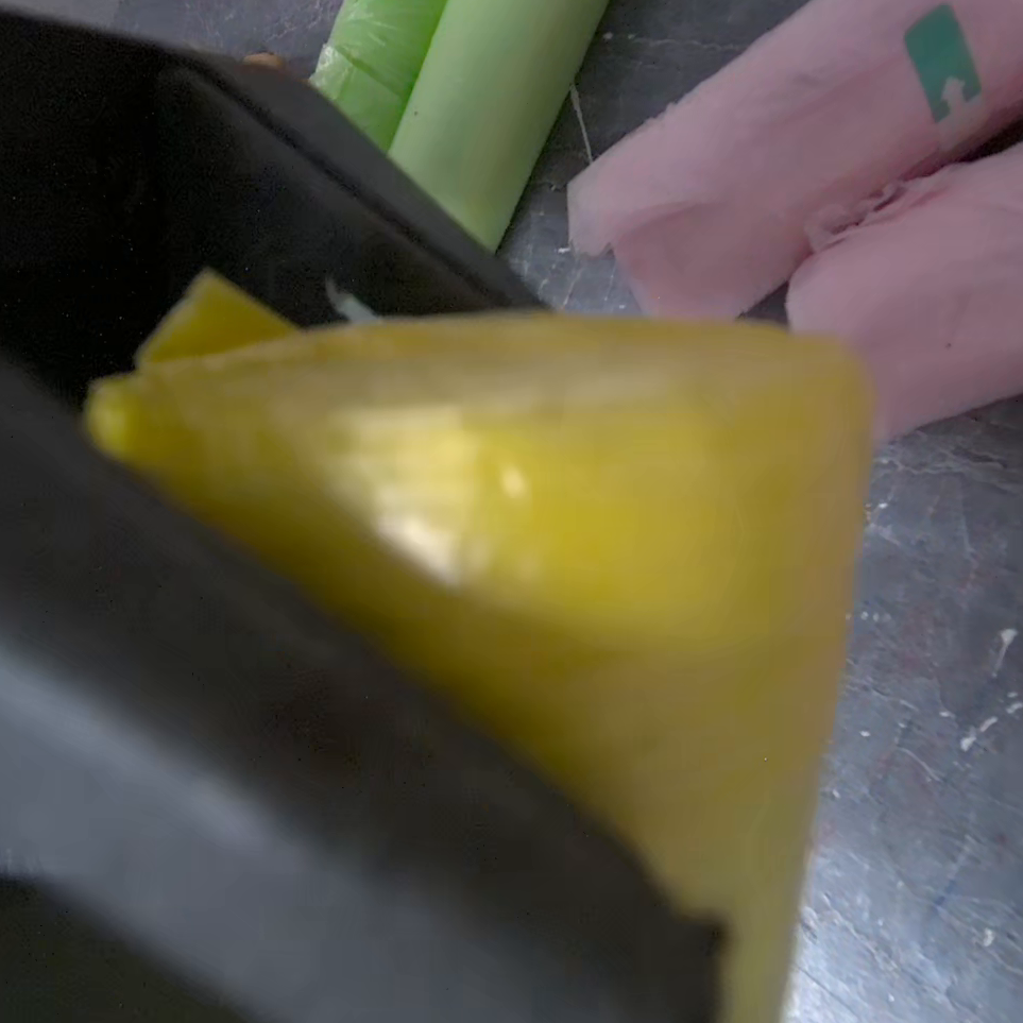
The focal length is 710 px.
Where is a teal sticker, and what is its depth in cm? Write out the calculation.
Pixel: (937, 46)
Edges: (925, 15), (971, 133)
Span in the image = sqrt((971 - 925)**2 + (133 - 15)**2) = 127 px
Real span ~ 2.6 cm
Depth = focal length * real span / span in the image = 710 * 2.6 / 127 = 14.5 cm
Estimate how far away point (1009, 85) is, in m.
0.151
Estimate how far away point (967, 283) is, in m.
0.148
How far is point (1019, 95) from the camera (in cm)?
15.2
